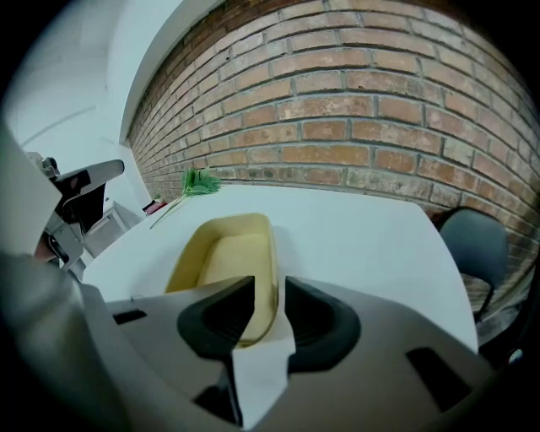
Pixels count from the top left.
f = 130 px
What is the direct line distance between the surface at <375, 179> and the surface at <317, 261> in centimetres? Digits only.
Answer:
26.5
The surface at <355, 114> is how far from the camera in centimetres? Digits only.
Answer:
20.6
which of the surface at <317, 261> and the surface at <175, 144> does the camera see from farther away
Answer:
surface at <175, 144>
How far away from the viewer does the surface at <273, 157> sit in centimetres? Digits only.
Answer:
36.0
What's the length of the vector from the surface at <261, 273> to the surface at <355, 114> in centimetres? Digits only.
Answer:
35.9
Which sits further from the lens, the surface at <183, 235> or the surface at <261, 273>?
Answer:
surface at <183, 235>
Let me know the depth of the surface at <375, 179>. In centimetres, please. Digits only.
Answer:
25.6
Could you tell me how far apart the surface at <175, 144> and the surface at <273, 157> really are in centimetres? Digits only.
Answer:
59.2
